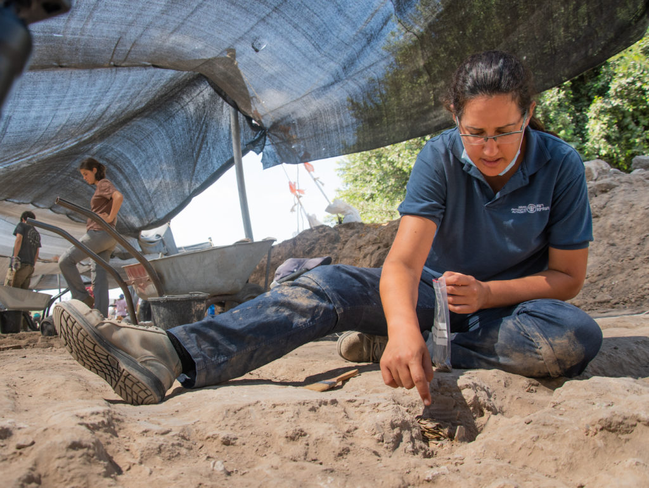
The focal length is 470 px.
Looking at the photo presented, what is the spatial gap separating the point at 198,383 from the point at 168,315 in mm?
1920

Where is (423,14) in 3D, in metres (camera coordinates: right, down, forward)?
(0.70, -1.62, 3.29)

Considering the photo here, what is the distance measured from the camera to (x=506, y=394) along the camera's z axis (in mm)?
1379

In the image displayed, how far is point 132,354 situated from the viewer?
1355mm

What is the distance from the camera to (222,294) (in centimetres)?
414

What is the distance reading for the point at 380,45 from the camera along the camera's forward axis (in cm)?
353

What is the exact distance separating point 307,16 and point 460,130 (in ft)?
7.31

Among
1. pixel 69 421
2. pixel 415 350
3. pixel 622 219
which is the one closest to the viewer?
pixel 69 421

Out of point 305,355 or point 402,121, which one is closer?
point 305,355

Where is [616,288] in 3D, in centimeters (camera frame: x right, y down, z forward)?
(204, 31, 326)

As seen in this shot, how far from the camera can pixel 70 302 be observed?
1382mm

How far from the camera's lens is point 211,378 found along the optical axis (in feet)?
4.88

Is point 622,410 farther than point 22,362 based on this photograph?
No

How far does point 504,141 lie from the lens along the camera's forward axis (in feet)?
4.72

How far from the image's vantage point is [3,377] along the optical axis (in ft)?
5.30

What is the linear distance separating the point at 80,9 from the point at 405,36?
216cm

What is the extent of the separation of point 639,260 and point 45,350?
412cm

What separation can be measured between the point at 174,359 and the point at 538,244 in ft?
4.19

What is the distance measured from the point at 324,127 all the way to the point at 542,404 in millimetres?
3303

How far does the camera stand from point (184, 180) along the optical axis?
5512 mm

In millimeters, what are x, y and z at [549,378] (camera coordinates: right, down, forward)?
(722, 433, 1502)

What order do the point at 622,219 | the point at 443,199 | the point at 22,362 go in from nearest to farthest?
the point at 443,199 → the point at 22,362 → the point at 622,219

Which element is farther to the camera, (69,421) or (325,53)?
(325,53)
